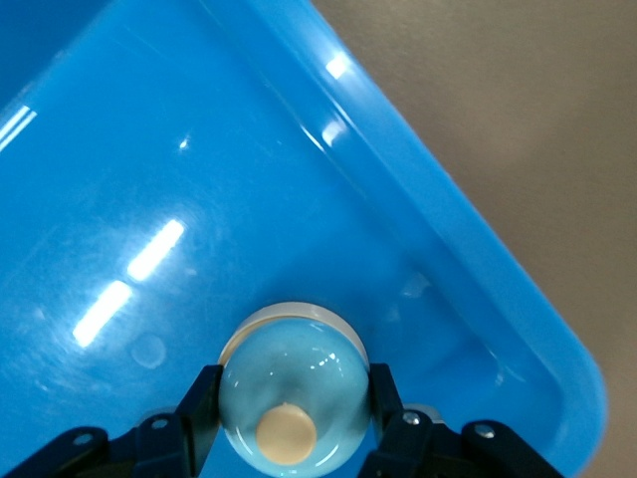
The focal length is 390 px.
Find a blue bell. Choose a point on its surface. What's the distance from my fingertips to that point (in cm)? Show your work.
Where the fingertips would meet: at (295, 380), depth: about 16.4 cm
Blue bell: at (299, 374), depth: about 13.1 cm
Ahead = object depth - fingertip depth = 13.1 - 16.4 = -3.3 cm
Right of the fingertips: about 0.3 cm
Down from the fingertips: about -1.4 cm
Total distance = sqrt(ahead^2 + right^2 + down^2) = sqrt((-3.3)^2 + 0.3^2 + (-1.4)^2) = 3.6 cm
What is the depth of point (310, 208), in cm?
15.3
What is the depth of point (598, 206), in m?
0.15
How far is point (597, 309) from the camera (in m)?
0.16
